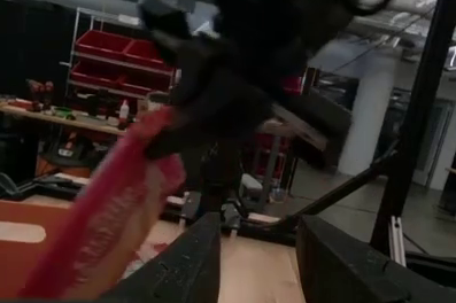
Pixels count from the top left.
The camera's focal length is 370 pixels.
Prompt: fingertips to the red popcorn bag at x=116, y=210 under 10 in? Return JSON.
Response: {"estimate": true}

